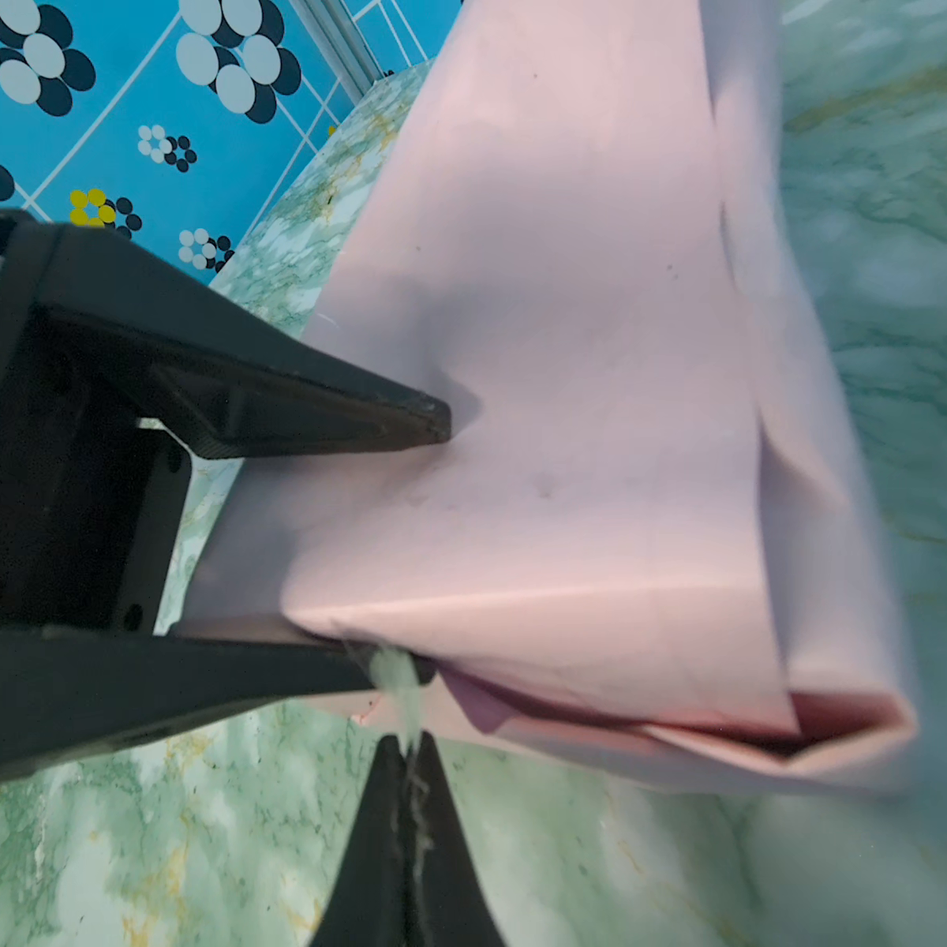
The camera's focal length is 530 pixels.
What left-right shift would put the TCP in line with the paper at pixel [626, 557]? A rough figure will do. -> 29 millimeters to the right
